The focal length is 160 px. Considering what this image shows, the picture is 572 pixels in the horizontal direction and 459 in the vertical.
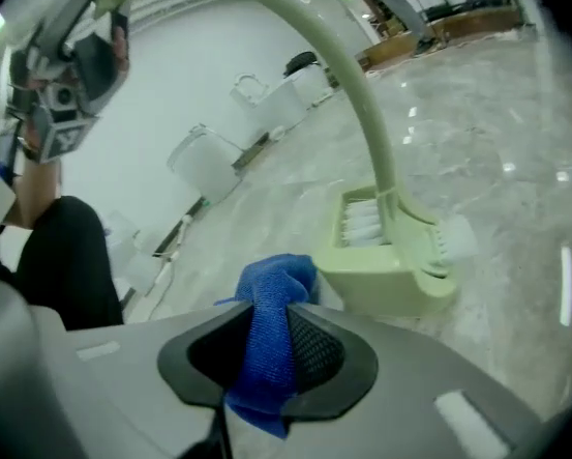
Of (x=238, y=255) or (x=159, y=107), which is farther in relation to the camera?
(x=159, y=107)

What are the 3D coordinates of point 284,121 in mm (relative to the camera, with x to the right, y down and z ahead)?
(6, -1024, 1310)

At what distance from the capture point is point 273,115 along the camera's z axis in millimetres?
1278

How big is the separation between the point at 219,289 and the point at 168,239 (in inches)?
61.34

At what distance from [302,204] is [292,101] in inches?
53.80

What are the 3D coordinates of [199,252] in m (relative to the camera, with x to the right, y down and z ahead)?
(-0.386, 0.104, 0.632)

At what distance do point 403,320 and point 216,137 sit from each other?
204.9 centimetres

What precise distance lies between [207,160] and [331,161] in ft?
2.671

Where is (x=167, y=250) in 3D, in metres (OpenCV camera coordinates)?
(-1.248, 0.229, 1.379)

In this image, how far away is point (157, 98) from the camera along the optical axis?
1062 mm

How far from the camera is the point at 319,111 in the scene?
1.136 m

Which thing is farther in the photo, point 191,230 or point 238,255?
point 191,230

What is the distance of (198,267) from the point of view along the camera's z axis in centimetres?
52.4

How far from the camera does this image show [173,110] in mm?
1205

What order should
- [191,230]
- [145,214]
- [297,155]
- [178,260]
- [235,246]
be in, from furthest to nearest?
[145,214] > [191,230] > [178,260] > [297,155] > [235,246]

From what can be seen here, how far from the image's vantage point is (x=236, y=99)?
129.2 cm

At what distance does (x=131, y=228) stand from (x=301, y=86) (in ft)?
7.489

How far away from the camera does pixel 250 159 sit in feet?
5.129

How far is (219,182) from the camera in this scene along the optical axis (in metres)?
0.991

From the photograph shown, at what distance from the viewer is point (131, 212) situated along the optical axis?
1.194 meters

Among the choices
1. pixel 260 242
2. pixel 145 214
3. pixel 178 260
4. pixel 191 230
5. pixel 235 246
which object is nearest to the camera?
pixel 260 242

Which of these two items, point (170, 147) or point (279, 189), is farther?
point (170, 147)

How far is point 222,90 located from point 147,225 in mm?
1853
